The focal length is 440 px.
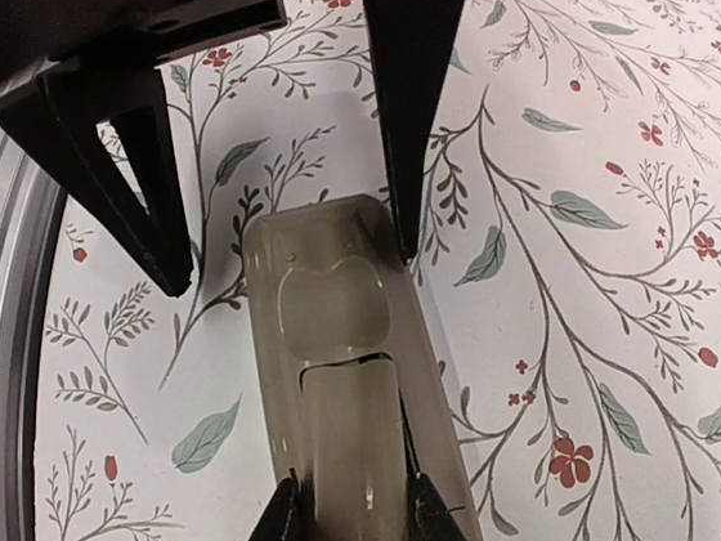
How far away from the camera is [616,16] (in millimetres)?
204

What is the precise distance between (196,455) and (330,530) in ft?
0.20

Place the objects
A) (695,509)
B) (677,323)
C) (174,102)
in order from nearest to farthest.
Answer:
(695,509)
(677,323)
(174,102)

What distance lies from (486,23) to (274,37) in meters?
0.11

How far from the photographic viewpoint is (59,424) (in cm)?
12.7

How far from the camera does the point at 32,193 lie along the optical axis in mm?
175

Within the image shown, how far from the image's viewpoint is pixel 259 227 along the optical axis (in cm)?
13.4

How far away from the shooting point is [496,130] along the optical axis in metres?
0.17

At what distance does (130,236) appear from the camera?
0.11 metres

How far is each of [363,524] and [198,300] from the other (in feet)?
0.31

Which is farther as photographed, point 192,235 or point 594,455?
point 192,235

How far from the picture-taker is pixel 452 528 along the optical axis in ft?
0.22

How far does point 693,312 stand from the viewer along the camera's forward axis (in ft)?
0.42

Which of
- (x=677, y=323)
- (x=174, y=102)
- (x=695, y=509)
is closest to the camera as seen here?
(x=695, y=509)

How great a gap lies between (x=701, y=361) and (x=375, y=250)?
122 mm

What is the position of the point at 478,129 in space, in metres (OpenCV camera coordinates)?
(0.048, -0.057, 0.168)

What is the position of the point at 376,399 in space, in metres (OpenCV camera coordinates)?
(0.004, 0.030, 0.098)

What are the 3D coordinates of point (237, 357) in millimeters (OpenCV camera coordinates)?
(-39, 28, 135)

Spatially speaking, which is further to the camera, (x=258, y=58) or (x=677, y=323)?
(x=258, y=58)

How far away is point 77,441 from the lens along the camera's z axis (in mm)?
124

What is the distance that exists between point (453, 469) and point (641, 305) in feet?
0.29

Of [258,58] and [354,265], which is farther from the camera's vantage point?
[258,58]

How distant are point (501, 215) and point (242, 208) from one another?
0.09 m
